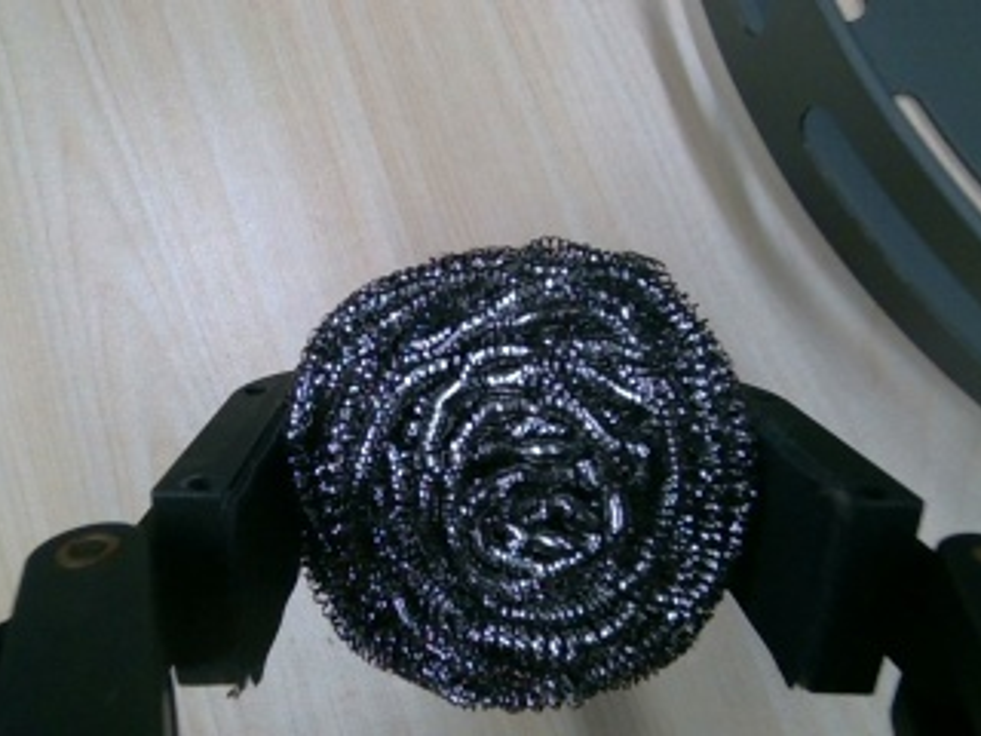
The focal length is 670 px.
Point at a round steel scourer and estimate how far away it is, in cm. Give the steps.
Location: (519, 437)
Opposite edges: (303, 505), (753, 446)
Apparent size = √((753 − 303)² + (505 − 446)²) = 454 px
Real size ≈ 4.5 cm
Distance = focal length × real size / apparent size = 670 × 4.5 / 454 = 6.6 cm
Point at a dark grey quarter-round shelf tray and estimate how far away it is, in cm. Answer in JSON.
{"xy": [970, 56], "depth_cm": 15.4}
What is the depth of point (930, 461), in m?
0.15
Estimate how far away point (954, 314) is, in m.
0.14
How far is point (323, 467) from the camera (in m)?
0.07
